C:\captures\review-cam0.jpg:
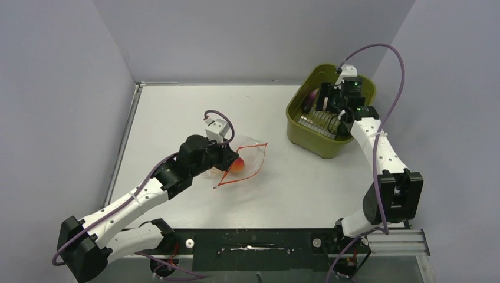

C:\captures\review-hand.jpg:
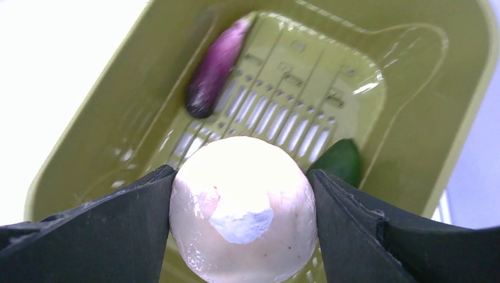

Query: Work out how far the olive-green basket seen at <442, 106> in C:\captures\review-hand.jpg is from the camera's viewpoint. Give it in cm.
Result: Depth: 22.8 centimetres.
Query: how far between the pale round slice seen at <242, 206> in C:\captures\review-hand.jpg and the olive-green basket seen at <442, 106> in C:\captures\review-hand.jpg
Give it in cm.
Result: Roughly 22.4 centimetres.
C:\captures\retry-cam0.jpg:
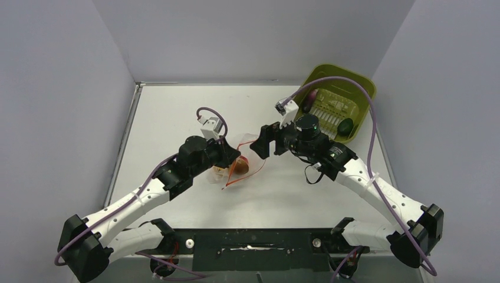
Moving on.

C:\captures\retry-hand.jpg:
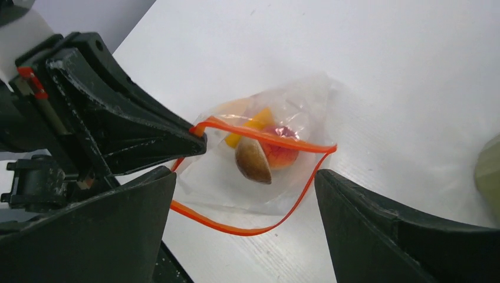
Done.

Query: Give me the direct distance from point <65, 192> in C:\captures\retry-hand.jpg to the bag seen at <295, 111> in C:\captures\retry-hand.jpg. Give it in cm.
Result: Just about 40.0 centimetres.
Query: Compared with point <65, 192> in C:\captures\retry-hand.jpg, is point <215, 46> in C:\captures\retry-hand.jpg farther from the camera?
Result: yes
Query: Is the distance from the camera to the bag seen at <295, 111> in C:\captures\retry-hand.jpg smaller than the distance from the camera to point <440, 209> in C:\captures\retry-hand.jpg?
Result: no
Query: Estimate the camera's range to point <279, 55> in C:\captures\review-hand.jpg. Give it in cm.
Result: 35.5 centimetres from the camera.
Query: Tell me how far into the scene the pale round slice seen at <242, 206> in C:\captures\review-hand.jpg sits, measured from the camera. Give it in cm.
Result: Maybe 10.5 centimetres.
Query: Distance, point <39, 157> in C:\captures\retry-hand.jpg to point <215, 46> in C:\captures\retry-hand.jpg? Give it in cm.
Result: About 36.6 centimetres apart.
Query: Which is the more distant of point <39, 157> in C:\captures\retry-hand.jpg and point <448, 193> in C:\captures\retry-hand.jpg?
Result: Point <39, 157> in C:\captures\retry-hand.jpg, it's more distant.
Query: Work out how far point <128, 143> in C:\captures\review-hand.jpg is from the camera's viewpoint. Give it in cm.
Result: Roughly 28.6 centimetres.
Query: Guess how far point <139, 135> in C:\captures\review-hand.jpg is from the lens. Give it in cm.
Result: I'd say 29.8 centimetres.
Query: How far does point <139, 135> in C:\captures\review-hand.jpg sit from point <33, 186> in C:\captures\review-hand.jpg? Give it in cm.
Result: About 11.9 centimetres.
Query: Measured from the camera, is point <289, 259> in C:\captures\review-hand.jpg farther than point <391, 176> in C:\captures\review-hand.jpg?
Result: no
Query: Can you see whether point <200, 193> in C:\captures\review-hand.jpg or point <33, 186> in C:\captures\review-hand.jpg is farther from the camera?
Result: Point <33, 186> in C:\captures\review-hand.jpg lies farther out.
